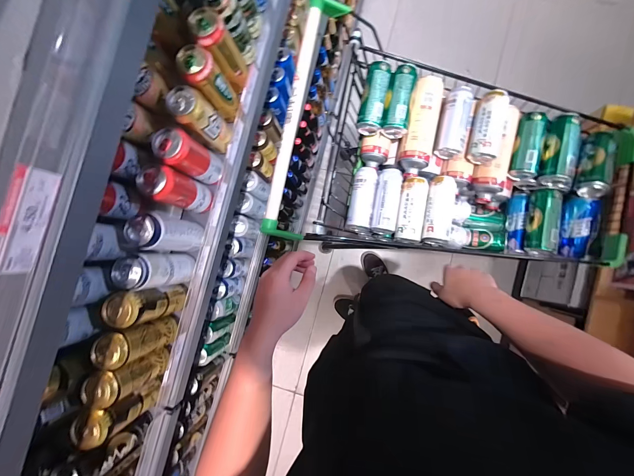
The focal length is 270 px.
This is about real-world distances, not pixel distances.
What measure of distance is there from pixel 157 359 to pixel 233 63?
639 millimetres

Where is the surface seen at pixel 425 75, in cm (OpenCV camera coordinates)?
(27.8, -41.5, 69.4)

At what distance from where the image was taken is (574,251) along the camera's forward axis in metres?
0.730

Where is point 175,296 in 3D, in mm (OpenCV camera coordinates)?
(-303, 126, 582)

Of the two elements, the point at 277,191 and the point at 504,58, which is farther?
the point at 504,58

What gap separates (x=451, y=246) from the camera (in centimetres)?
72.1

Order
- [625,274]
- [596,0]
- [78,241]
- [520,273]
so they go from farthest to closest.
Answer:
1. [596,0]
2. [520,273]
3. [625,274]
4. [78,241]

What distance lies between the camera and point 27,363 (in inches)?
11.02

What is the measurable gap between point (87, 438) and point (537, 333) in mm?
724

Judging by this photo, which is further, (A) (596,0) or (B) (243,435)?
(A) (596,0)

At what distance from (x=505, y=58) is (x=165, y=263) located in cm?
202.8

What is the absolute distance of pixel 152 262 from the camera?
48.8cm

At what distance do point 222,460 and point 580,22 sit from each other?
257.5 centimetres

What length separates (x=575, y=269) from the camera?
1.051 m

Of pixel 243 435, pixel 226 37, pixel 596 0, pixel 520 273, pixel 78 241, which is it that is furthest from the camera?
pixel 596 0

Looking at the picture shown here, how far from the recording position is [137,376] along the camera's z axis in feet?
1.692

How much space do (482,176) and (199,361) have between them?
37.41 inches

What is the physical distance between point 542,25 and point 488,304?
2.056 m

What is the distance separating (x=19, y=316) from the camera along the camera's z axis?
0.275 metres

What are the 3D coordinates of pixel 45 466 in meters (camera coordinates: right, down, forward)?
(-0.495, 0.416, 0.494)

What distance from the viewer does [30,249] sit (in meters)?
0.269

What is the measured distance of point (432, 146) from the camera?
72.5 centimetres

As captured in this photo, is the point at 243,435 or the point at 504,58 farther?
the point at 504,58
